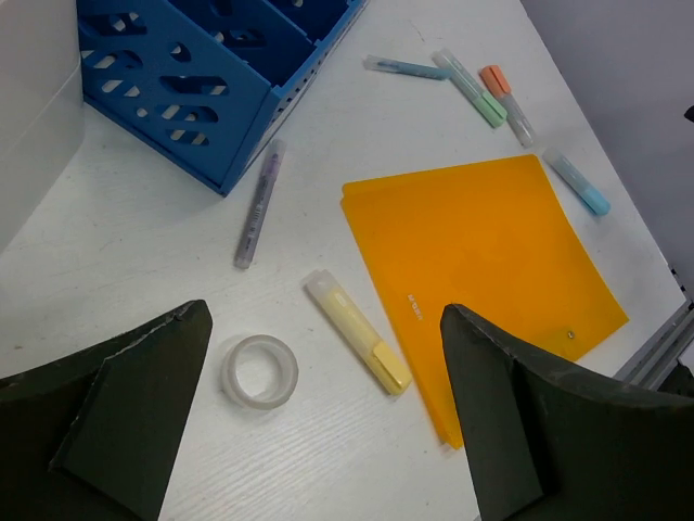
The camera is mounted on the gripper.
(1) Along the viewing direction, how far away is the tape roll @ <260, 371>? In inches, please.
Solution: 12.1
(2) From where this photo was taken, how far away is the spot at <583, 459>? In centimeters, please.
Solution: 6.3
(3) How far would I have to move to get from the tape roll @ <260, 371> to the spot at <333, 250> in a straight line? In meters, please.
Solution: 0.120
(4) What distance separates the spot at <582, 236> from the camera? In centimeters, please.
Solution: 55.0
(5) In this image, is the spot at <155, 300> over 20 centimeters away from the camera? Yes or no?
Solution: Yes
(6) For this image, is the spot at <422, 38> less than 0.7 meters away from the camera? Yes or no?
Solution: Yes
